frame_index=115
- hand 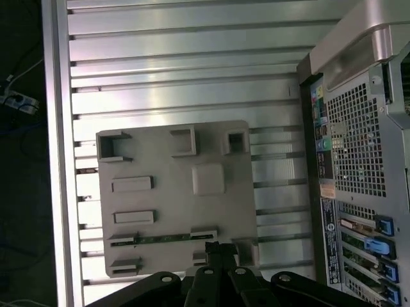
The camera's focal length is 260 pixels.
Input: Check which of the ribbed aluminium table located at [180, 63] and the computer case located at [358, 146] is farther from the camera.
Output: ribbed aluminium table
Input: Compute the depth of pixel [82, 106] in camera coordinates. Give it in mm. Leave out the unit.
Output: 369
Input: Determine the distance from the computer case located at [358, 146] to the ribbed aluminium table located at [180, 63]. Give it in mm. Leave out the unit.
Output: 259
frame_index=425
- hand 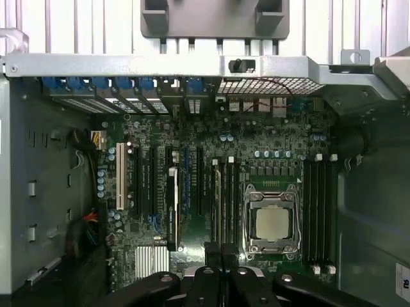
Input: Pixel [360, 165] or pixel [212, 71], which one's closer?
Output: pixel [212, 71]
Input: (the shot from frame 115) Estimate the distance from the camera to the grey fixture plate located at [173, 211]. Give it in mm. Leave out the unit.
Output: 358
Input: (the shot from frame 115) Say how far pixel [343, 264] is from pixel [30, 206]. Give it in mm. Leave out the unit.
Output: 1267
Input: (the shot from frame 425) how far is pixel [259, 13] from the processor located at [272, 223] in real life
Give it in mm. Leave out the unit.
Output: 285
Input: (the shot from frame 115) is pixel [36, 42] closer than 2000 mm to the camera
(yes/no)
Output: Yes.
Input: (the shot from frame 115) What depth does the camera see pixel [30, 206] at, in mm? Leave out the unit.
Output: 1144
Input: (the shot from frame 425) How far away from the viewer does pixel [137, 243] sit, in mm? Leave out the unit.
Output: 337
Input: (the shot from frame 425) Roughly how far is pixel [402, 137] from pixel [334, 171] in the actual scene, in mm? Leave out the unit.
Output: 119
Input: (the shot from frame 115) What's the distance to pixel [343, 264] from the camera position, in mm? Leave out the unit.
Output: 342
